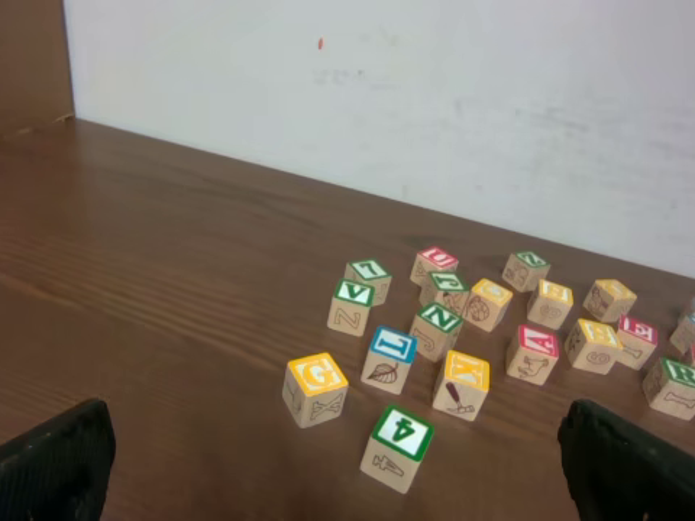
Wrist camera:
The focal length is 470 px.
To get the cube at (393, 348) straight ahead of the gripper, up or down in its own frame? down
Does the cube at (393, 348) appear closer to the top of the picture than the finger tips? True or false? true
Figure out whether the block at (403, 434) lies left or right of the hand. right
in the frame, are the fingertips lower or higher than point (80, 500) higher
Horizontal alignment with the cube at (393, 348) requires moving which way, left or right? right
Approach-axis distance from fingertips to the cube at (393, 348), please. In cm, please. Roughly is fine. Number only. 19
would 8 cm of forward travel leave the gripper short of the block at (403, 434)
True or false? true
